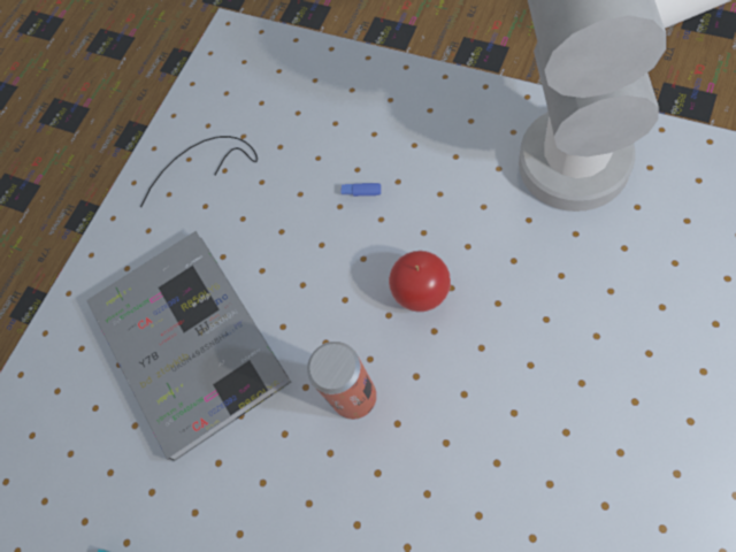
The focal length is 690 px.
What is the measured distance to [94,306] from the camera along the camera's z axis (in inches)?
34.04

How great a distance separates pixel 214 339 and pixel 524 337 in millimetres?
364

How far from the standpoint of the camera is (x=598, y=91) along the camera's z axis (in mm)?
645

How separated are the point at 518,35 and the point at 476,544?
135.5 cm

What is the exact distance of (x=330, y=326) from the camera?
83.3 cm

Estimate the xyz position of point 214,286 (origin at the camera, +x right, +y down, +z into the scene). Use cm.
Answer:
(-18.9, 1.3, 85.2)

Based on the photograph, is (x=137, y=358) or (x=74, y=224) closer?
(x=137, y=358)

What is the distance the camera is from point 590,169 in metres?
0.808

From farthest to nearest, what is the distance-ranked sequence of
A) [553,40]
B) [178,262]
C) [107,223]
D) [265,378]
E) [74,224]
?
[74,224] > [107,223] > [178,262] > [265,378] > [553,40]

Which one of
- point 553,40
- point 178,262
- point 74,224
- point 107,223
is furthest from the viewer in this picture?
point 74,224

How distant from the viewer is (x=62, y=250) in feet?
5.452

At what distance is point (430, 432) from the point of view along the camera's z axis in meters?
0.767

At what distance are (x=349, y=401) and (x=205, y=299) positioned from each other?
0.820 ft

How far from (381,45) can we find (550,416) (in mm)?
1263

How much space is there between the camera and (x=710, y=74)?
5.242 feet

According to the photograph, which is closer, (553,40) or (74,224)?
(553,40)

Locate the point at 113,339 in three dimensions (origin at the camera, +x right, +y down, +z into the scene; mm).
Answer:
(-310, 78, 843)

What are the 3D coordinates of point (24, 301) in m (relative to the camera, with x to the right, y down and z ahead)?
(-0.804, 0.061, 1.621)

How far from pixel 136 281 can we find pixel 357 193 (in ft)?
0.982

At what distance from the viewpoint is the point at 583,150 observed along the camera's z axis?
0.736m

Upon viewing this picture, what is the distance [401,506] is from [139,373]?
0.344 m

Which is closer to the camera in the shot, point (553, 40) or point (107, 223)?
point (553, 40)

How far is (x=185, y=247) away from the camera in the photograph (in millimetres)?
879
